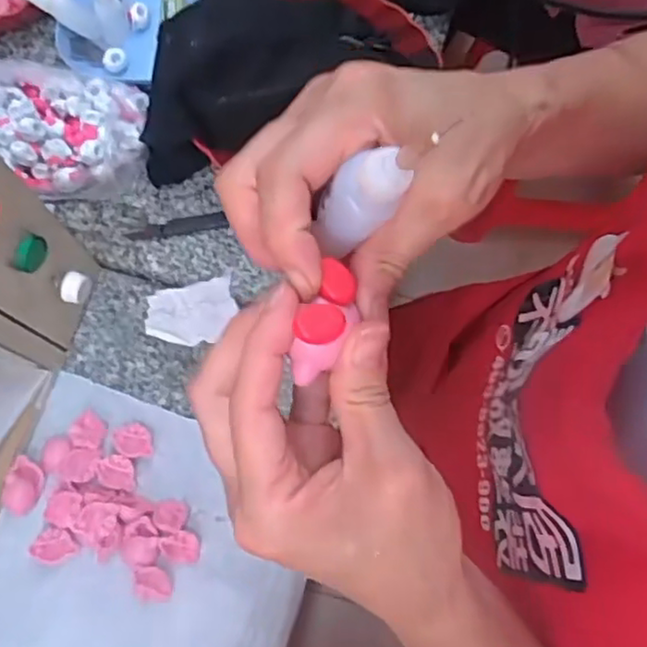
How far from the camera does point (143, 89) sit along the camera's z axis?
65.2 cm

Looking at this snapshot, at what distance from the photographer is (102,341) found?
0.610 m

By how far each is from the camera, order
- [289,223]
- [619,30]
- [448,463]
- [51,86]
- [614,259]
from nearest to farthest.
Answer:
[289,223] → [614,259] → [448,463] → [51,86] → [619,30]

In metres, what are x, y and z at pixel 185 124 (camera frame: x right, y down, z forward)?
(-0.120, -0.173, 0.575)

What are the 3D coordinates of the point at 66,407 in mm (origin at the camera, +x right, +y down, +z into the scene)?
(-231, 75, 593)

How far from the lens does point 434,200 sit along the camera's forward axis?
224 mm

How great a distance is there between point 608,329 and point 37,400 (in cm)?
49.7

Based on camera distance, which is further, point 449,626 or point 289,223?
point 449,626

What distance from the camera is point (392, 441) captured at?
21.4 centimetres

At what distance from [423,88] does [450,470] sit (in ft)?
0.996

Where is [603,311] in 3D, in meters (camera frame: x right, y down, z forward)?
(0.112, -0.005, 0.264)

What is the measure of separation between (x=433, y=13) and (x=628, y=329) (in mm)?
551

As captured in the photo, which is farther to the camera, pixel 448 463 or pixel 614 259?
pixel 448 463

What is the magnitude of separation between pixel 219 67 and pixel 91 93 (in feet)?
0.526

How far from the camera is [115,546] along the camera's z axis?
545 millimetres

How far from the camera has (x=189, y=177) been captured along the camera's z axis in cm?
65.0

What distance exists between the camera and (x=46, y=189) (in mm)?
632

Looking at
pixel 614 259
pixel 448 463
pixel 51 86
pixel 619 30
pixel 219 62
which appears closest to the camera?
pixel 614 259

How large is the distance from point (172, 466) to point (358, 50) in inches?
15.95

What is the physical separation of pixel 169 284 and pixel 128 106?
0.179 m

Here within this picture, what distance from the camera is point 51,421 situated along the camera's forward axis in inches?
23.14

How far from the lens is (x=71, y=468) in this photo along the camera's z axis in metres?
0.561

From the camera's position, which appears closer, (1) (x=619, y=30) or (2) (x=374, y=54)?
(2) (x=374, y=54)
